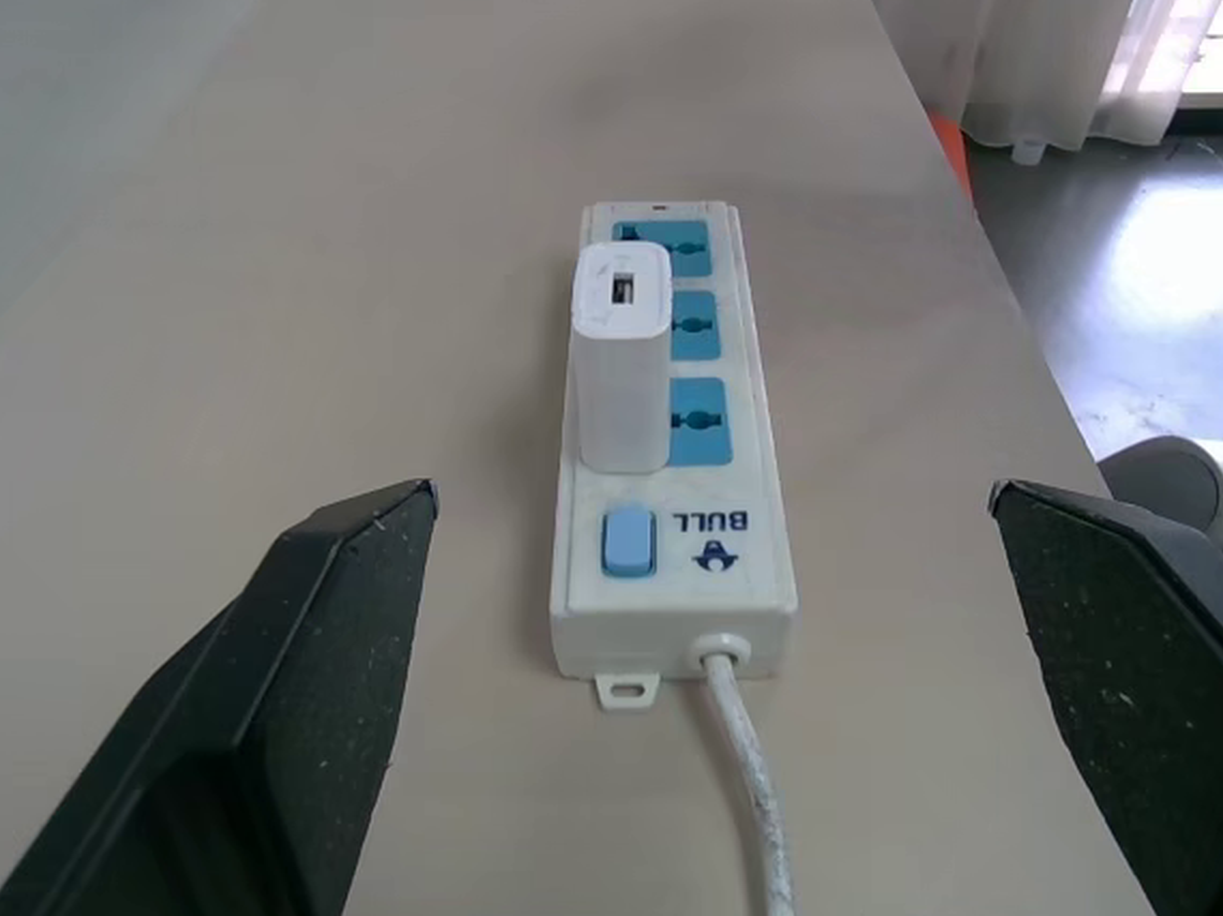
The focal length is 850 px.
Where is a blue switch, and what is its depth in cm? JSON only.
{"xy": [625, 543], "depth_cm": 20.0}
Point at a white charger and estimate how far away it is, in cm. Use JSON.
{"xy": [621, 352], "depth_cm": 19.0}
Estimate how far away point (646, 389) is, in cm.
19.9
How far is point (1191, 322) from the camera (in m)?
1.512
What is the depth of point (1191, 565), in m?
0.073
